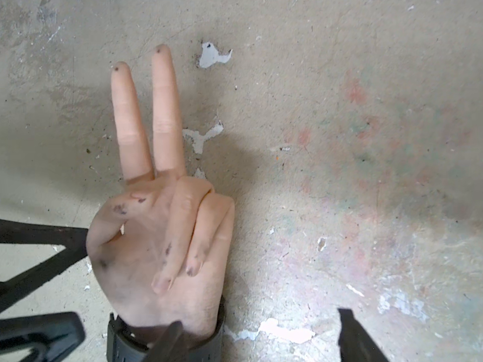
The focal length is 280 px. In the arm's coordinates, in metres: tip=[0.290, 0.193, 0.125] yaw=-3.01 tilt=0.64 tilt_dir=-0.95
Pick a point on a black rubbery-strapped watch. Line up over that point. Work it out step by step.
Black rubbery-strapped watch: pixel (127, 352)
Where the gripper would land: (315, 265)
Gap right in the picture ≈ -0.101 m
Gap up in the picture ≈ -0.042 m
Picture right, in the arm's axes = (cos(yaw), sin(yaw)) = (cos(-3.01), sin(-3.01)) = (-0.991, -0.131)
Picture up, in the arm's axes = (-sin(yaw), cos(yaw)) = (0.131, -0.991)
Move = gap right · picture right + gap up · picture up = -0.101 · (-0.991, -0.131) + (-0.042) · (0.131, -0.991) = (0.095, 0.055) m
Goal = tip + move = (0.290, 0.193) + (0.095, 0.055) = (0.385, 0.248) m
Length of the move = √(0.095² + 0.055²) = 0.110 m
Lined up already (within 0.02 m)? 0.110 ≥ 0.02, so no
